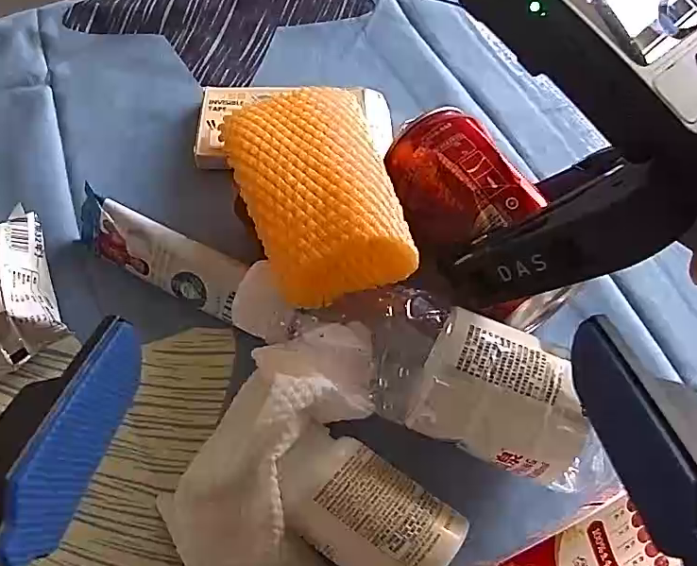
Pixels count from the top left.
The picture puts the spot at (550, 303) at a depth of 0.25 metres.
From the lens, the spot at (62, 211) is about 0.31 metres away.
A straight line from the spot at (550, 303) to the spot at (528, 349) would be 0.03 metres long.
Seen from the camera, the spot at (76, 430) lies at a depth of 0.09 metres.
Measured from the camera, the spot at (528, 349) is 0.23 metres away.
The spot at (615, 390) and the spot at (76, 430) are 0.09 metres apart.
